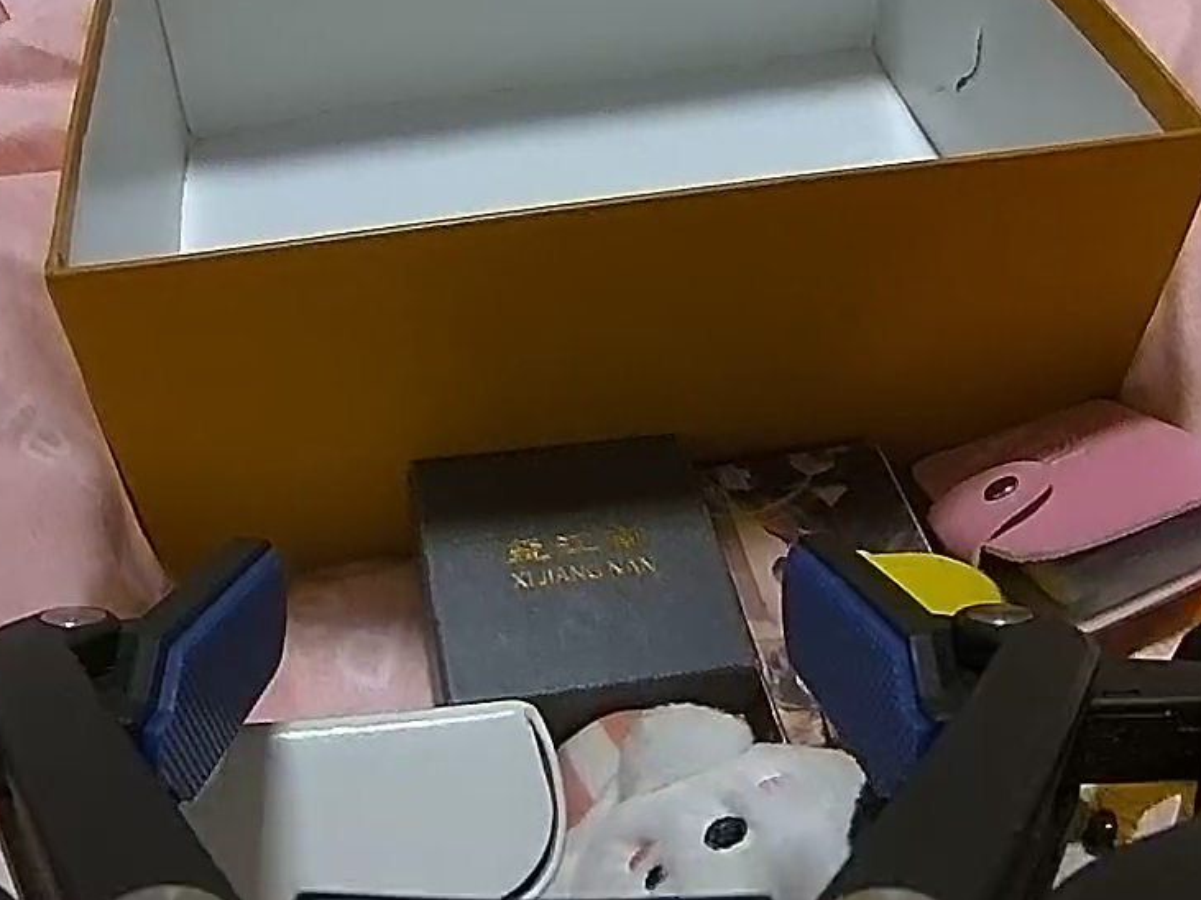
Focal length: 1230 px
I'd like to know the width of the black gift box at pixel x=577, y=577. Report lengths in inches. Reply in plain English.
Edge to edge, the black gift box at pixel x=577, y=577 spans 2.8 inches.

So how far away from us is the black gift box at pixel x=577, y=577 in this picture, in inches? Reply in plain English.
The black gift box at pixel x=577, y=577 is at a depth of 11.0 inches.

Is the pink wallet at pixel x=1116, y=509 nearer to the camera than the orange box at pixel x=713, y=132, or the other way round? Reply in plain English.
Comparing the orange box at pixel x=713, y=132 with the pink wallet at pixel x=1116, y=509, the nearer to the camera is the pink wallet.

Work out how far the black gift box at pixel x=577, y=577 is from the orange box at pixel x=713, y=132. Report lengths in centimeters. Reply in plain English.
The real-world distance between the black gift box at pixel x=577, y=577 and the orange box at pixel x=713, y=132 is approximately 22.3 centimeters.

